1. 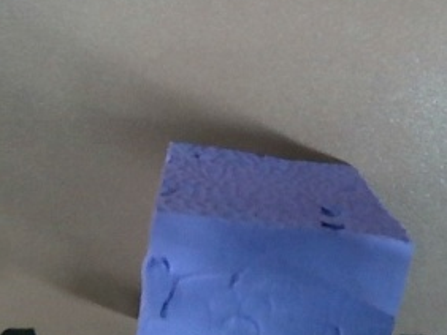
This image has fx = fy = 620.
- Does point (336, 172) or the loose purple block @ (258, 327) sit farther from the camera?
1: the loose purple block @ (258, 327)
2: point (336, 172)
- 2: point (336, 172)
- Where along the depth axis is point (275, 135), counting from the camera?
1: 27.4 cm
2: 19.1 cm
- 2: 19.1 cm
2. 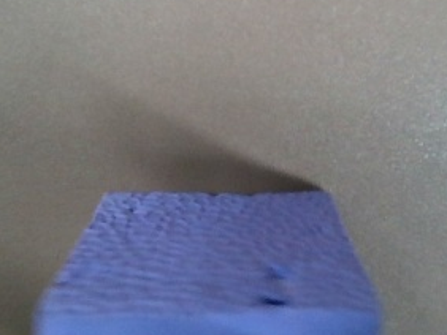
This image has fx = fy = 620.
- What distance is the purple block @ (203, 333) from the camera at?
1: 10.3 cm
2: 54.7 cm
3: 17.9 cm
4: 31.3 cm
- 1: 10.3 cm
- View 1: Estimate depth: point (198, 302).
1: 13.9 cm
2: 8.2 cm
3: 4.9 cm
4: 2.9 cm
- 1: 13.9 cm
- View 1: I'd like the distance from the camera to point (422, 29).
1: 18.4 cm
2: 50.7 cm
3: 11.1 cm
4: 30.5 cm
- 1: 18.4 cm
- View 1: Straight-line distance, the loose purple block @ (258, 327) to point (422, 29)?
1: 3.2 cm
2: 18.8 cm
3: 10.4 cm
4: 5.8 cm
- 3: 10.4 cm
